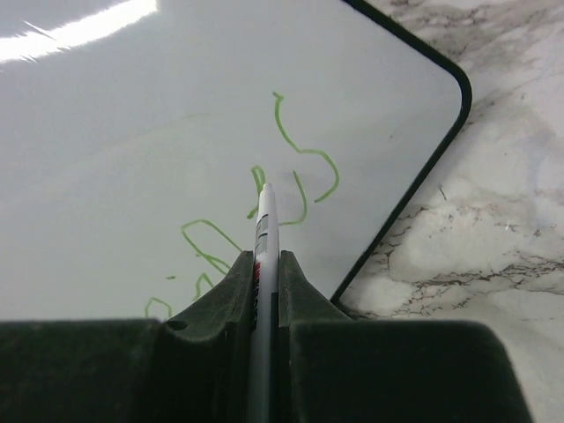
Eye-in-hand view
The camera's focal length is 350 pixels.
the point at (x=506, y=17) depth (from camera): 20.8 cm.
the point at (x=292, y=211) depth from viewpoint: 23.7 cm.
closer to camera (the point at (x=209, y=299) vs the point at (x=381, y=225)): The point at (x=209, y=299).
the point at (x=506, y=17) ↔ the point at (x=381, y=225) distance: 14.8 cm.
shallower of the point at (x=233, y=220) and the point at (x=523, y=184): The point at (x=523, y=184).
the point at (x=290, y=194) distance to camera: 23.2 cm.
